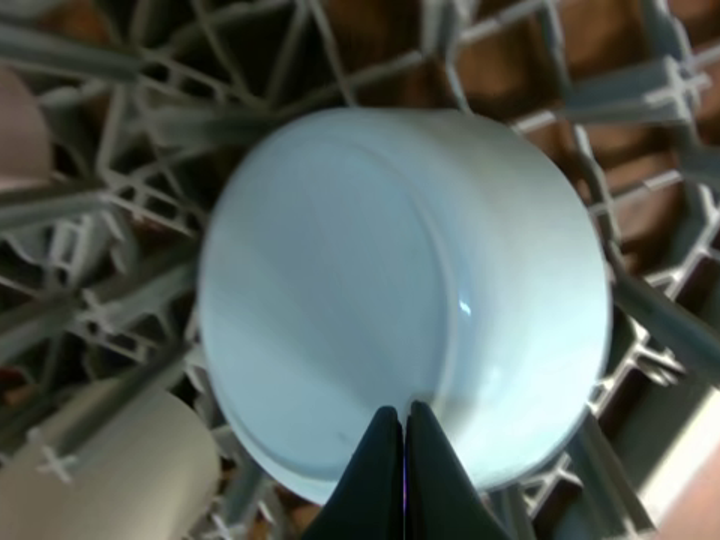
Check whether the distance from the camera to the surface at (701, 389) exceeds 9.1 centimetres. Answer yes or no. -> Yes.
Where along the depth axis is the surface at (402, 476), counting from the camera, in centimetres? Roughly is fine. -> 8 centimetres.
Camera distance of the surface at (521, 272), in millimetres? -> It's roughly 104 millimetres from the lens.
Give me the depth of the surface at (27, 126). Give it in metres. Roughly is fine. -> Maybe 0.18 metres.
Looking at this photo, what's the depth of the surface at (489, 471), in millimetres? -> Around 113 millimetres.
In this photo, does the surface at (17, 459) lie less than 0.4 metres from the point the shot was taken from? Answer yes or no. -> Yes.
